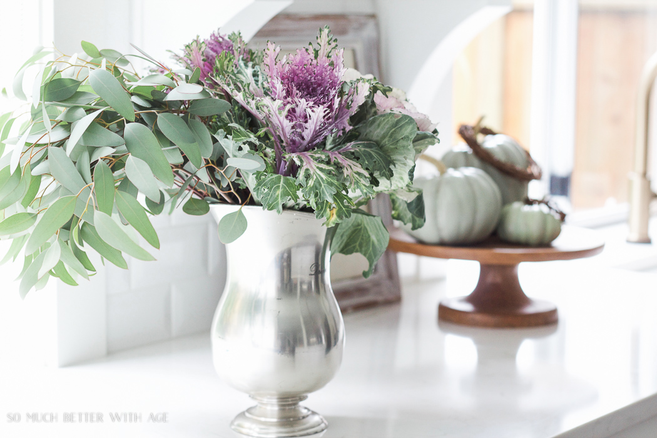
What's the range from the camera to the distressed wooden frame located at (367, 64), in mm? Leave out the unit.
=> 1582
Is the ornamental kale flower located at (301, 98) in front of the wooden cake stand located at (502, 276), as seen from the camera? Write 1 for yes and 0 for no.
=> 1
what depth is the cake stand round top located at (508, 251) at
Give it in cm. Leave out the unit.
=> 142.5
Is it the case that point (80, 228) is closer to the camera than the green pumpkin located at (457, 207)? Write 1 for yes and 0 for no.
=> 1
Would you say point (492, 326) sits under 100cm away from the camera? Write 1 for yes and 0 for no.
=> 0
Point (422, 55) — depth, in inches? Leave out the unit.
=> 63.6
